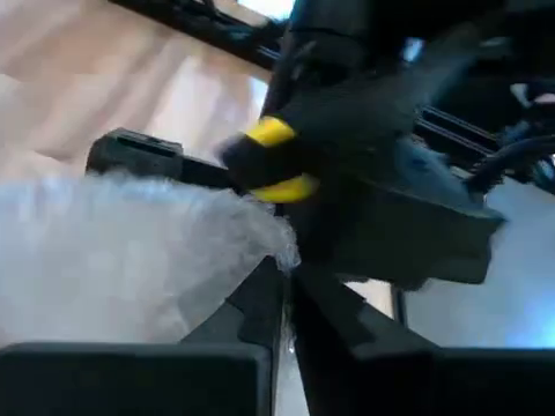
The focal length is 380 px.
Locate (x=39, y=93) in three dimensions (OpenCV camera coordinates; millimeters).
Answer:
(-236, -115, 354)

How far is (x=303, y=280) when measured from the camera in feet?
0.291

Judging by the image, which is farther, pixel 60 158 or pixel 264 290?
pixel 60 158

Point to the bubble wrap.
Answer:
(212, 249)

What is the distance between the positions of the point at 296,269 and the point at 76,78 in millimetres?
399

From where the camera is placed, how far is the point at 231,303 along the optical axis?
0.076m

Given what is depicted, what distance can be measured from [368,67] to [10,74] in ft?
1.221

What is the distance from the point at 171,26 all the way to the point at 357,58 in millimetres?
497

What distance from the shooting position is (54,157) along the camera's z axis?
0.314 meters

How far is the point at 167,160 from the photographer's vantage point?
0.462 ft

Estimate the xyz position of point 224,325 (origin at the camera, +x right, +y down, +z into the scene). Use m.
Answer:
(-0.010, 0.021, 0.066)

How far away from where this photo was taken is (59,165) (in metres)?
0.312

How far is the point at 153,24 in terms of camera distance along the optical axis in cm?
53.1

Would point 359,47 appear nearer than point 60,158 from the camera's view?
Yes

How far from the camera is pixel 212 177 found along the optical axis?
5.97 inches

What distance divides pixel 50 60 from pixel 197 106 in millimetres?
166

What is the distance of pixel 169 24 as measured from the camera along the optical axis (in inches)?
21.90

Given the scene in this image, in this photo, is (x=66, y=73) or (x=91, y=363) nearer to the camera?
(x=91, y=363)
